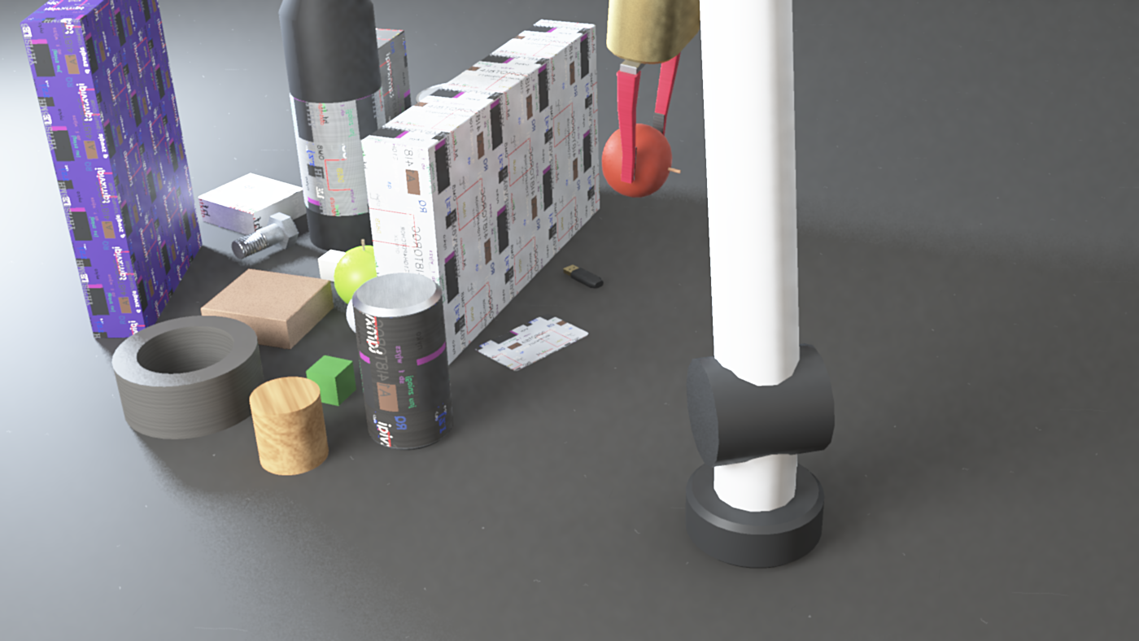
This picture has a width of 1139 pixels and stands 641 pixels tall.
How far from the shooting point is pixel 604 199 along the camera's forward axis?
4.633 feet

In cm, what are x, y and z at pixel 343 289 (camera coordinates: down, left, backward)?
(-2.7, 20.1, -118.6)

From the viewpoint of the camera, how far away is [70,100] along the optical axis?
1.07 meters

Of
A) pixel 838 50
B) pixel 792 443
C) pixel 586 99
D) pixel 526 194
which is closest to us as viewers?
pixel 792 443

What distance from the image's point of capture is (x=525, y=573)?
880 mm

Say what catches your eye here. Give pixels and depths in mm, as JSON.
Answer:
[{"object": "can", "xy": [403, 359], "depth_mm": 968}]

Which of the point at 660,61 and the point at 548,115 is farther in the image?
the point at 548,115

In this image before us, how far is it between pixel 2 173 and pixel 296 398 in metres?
0.75

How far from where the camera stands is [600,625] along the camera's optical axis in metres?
0.83

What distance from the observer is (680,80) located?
1741 millimetres

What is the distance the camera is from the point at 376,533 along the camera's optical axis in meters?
0.92

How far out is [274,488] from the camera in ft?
3.19

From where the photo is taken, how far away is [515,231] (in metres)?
1.20

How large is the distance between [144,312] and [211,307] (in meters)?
0.06

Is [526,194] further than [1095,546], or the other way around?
[526,194]

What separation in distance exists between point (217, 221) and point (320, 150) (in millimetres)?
180

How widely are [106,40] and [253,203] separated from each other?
0.963 ft

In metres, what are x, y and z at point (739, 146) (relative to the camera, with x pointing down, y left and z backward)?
(-0.103, -0.101, -0.788)
